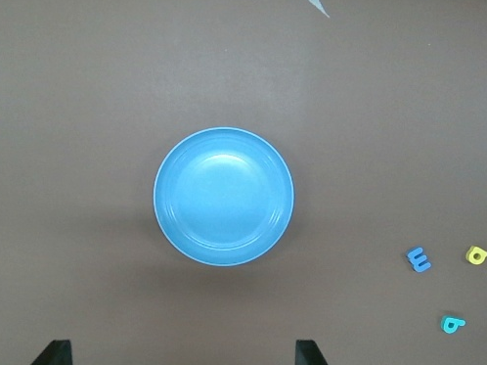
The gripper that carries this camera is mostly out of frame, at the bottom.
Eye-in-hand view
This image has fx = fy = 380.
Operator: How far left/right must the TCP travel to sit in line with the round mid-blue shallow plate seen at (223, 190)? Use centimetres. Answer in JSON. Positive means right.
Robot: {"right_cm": 3.1}
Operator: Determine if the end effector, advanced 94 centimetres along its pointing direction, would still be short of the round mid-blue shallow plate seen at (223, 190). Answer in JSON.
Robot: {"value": false}
